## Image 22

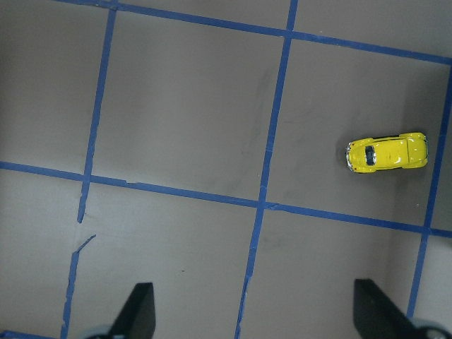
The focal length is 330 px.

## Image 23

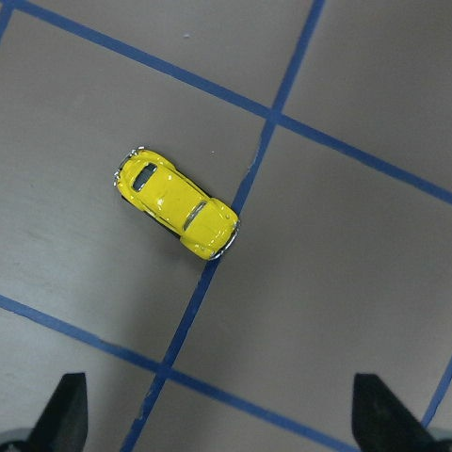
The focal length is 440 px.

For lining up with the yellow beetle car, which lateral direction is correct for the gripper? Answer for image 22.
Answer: right
